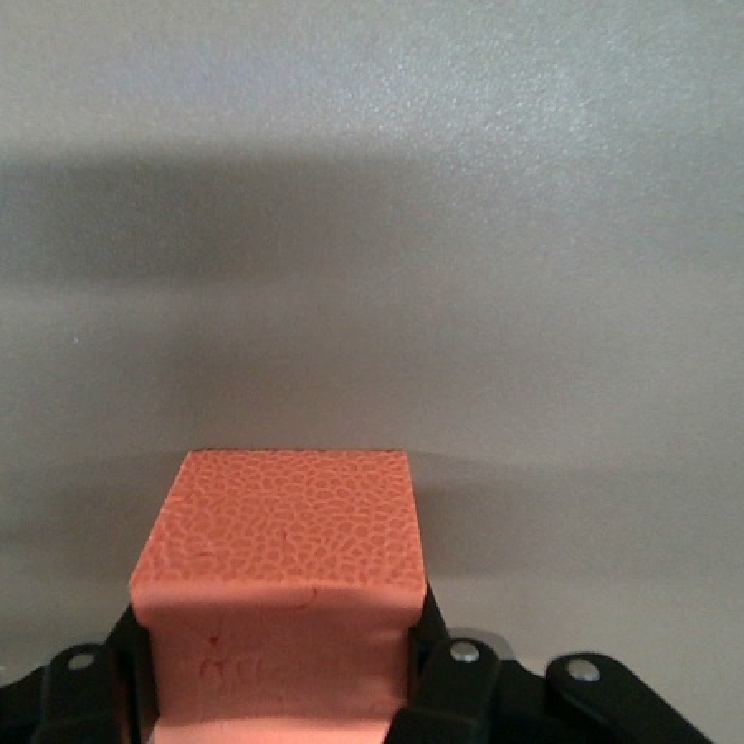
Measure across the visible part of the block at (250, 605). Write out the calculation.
Real size ~ 5.4 cm
Endpoints: (134, 605), (420, 605)
Size in the image = 420 - 134 = 286 px
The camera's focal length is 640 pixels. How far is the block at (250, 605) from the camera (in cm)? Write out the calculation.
Depth = focal length * real size / size in the image = 640 * 5.4 / 286 = 12.1 cm
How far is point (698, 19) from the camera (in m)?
0.138
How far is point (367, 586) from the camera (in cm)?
12.0
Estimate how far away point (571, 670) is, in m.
0.108
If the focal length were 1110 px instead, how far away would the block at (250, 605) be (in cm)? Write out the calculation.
Depth = focal length * real size / size in the image = 1110 * 5.4 / 286 = 21.0 cm
